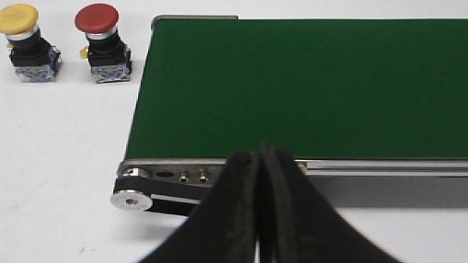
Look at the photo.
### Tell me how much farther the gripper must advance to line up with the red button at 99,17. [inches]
About 12.2 inches

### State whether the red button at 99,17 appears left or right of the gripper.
Left

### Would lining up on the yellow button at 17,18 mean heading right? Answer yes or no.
No

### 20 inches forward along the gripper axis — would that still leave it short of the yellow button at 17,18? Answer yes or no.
No

